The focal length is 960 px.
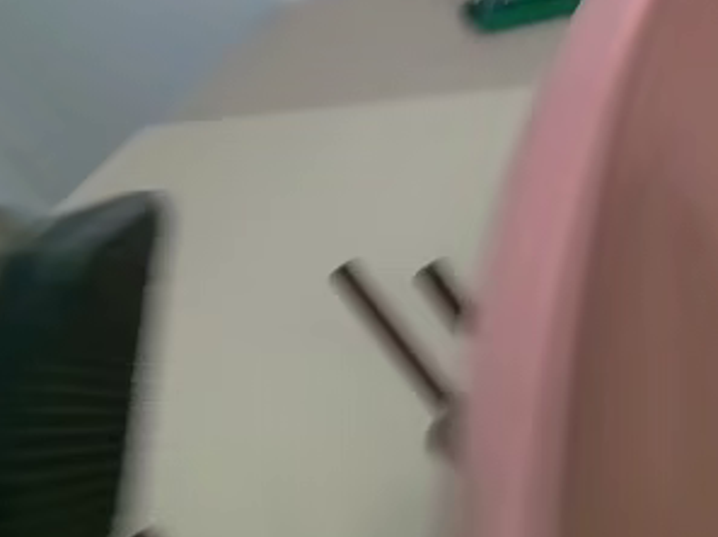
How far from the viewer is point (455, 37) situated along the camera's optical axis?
25.62 inches

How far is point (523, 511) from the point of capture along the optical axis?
0.08 m

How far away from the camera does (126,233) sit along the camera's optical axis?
0.09 metres

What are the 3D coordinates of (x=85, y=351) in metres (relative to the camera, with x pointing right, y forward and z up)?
(-0.021, 0.076, -0.006)

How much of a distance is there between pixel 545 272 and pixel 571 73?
0.02 metres

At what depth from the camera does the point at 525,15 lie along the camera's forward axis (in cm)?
59.2

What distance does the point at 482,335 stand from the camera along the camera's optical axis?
0.295 ft

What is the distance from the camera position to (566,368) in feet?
0.28

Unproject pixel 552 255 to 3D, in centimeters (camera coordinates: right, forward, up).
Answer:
(1.8, 8.7, 0.1)

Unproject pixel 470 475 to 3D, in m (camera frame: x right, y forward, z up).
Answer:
(0.010, 0.087, -0.018)

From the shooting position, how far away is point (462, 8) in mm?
643

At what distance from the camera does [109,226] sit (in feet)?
0.29

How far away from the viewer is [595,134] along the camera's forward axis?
9.1 cm
